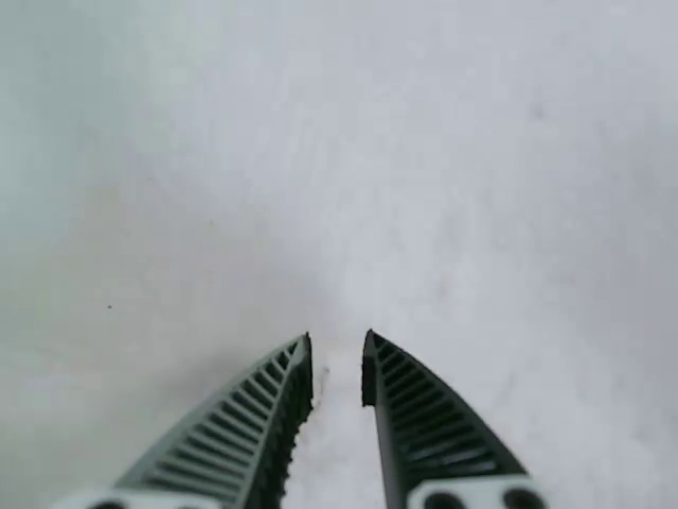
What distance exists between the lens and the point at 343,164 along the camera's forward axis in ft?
0.563

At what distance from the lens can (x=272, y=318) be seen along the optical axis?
0.161 m

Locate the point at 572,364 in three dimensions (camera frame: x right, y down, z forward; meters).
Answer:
(0.079, 0.037, 0.164)

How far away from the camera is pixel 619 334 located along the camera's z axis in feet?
0.545

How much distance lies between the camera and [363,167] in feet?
0.564

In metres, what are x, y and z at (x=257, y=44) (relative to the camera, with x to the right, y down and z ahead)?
(-0.030, -0.078, 0.177)

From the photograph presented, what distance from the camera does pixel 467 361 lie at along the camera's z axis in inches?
6.41

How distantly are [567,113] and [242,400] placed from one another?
153mm

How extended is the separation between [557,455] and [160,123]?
177 millimetres

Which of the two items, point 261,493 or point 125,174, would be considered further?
point 125,174

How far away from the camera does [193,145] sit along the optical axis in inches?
6.70

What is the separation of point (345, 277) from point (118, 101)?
0.103 m

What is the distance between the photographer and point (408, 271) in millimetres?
167

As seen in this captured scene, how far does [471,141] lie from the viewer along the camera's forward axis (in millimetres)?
175

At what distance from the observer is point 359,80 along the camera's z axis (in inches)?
6.97

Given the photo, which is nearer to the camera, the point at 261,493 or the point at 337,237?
the point at 261,493

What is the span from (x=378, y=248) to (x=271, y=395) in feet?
0.249

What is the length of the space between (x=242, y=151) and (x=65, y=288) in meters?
0.075

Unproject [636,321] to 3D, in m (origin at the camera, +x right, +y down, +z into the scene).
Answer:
(0.103, 0.023, 0.167)

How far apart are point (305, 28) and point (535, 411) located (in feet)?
0.519
